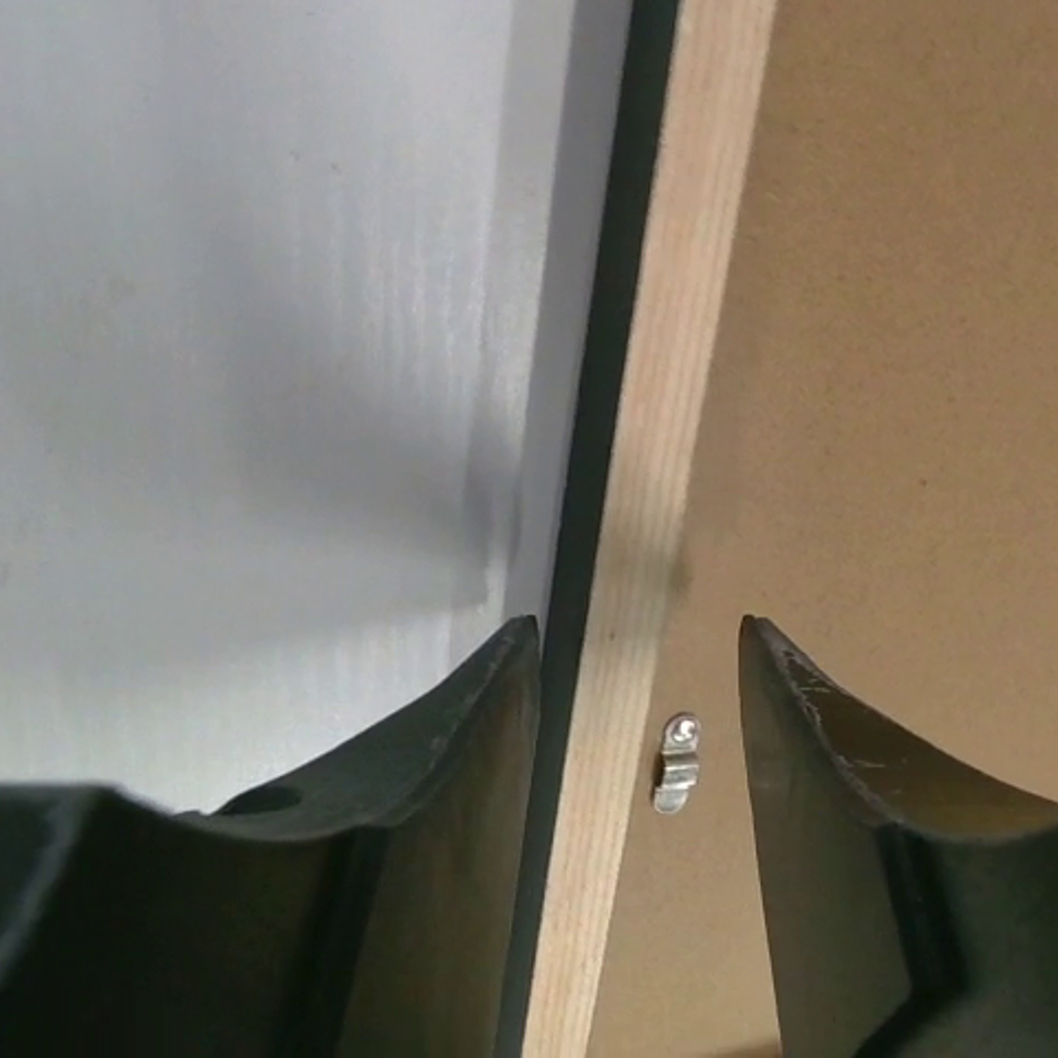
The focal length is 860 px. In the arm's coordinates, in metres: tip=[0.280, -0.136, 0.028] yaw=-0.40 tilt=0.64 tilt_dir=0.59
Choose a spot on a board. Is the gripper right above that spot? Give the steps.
Board: pixel (1041, 331)
Where the gripper would land: (618, 615)
Gap right in the picture ≈ 0.097 m
Gap up in the picture ≈ 0.045 m
Picture right, in the arm's axes = (cos(yaw), sin(yaw)) = (cos(-0.40), sin(-0.40)) = (0.921, -0.389)
Picture up, in the arm's axes = (-sin(yaw), cos(yaw)) = (0.389, 0.921)
Move = gap right · picture right + gap up · picture up = 0.097 · (0.921, -0.389) + 0.045 · (0.389, 0.921) = (0.107, 0.004) m
Target = tip + move = (0.280, -0.136) + (0.107, 0.004) = (0.387, -0.132) m
Length of the move = √(0.107² + 0.004²) = 0.107 m
Lined up (within 0.02 m)? 0.107 ≥ 0.02, so no
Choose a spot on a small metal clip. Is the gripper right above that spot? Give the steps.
Small metal clip: pixel (682, 763)
Where the gripper would land: (618, 615)
Gap right in the picture ≈ 0.016 m
Gap up in the picture ≈ -0.041 m
Picture right, in the arm's axes = (cos(yaw), sin(yaw)) = (cos(-0.40), sin(-0.40)) = (0.921, -0.389)
Picture up, in the arm's axes = (-sin(yaw), cos(yaw)) = (0.389, 0.921)
Move = gap right · picture right + gap up · picture up = 0.016 · (0.921, -0.389) + (-0.041) · (0.389, 0.921) = (-0.001, -0.044) m
Target = tip + move = (0.280, -0.136) + (-0.001, -0.044) = (0.279, -0.180) m
Length of the move = √((-0.001)² + (-0.044)²) = 0.044 m
Lined up (within 0.02 m)? 0.044 ≥ 0.02, so no
